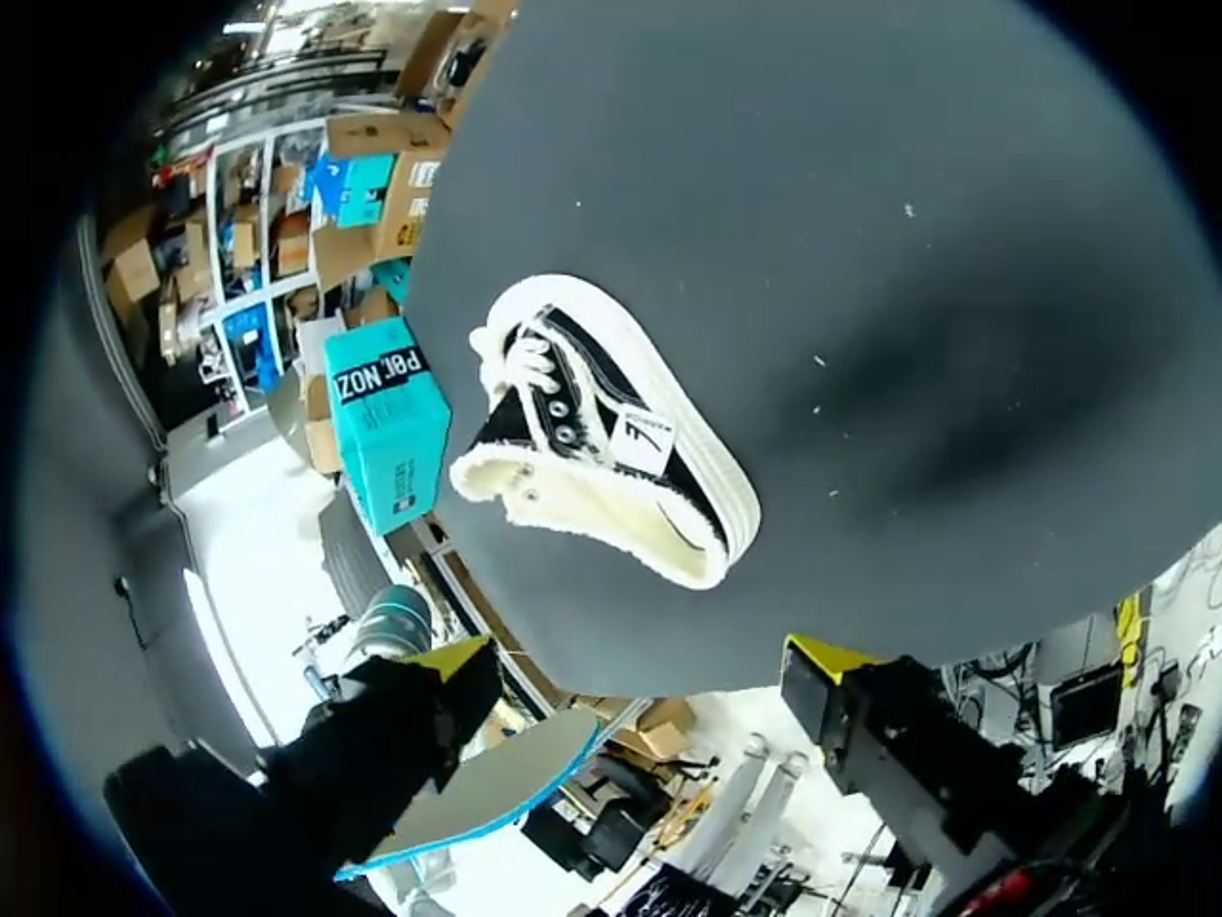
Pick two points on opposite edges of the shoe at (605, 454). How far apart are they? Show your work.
True span ≈ 14.1 cm
Edge pixels: (576, 535), (649, 338)
Span in the image = sqrt((649 - 576)^2 + (535 - 338)^2) = 210 px
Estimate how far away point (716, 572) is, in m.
0.238
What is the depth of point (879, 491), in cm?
19.3
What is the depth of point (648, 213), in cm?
21.4
